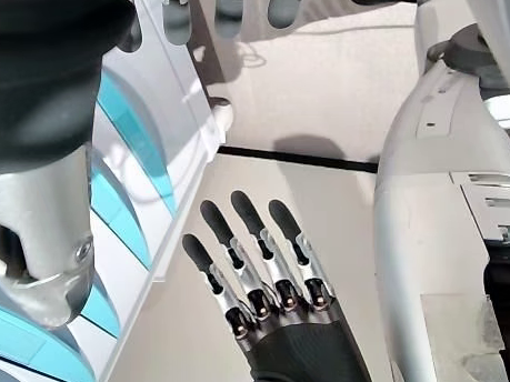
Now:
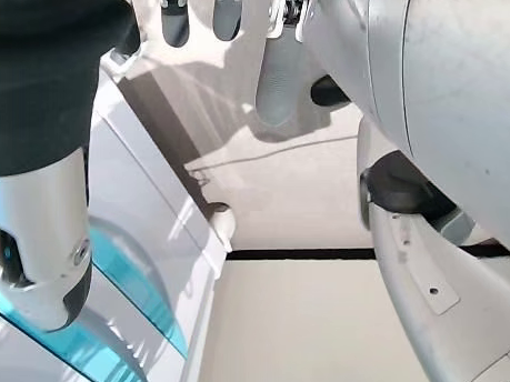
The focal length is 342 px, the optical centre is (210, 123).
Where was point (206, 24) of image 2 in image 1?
out of view
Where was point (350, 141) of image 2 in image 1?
[374, 52]
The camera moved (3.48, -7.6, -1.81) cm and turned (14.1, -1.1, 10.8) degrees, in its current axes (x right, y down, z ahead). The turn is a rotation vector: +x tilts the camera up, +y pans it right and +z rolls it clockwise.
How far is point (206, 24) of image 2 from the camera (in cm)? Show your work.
In image 1: out of view, so can't triangulate
Depth by eye: about 69.3 cm
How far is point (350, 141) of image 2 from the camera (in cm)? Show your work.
In image 1: (374, 52)
Lens distortion: small
With the camera's turn undone = (374, 52) rotated by (-14.1, 1.1, -10.8) degrees = (369, 107)
Parallax in y = 107 - 141 = -34 px
Pixels from centre = 107 - 123 = -16 px
Depth = (focal length * move down - pixels from centre * move ahead) / parallax = (342 * (-7.6) - (-16) * (-1.81)) / (-34) = (-2599.2 - 28.96) / (-34) = -2628.16 / (-34) = 77.3 cm
